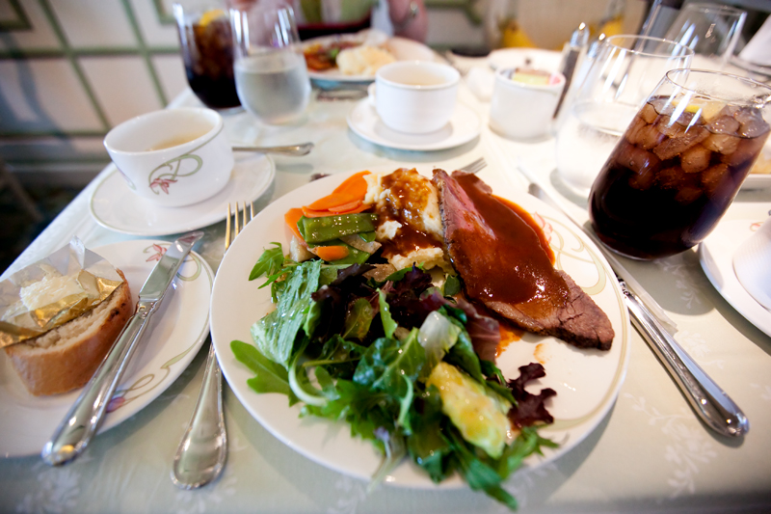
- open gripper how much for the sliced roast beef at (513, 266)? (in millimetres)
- 61 millimetres
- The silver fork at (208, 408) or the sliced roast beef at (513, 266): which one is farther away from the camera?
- the sliced roast beef
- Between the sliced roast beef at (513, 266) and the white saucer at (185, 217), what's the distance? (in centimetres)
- 26 centimetres
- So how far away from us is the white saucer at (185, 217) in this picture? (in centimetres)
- 33 centimetres
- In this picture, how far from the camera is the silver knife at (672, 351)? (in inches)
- 9 inches
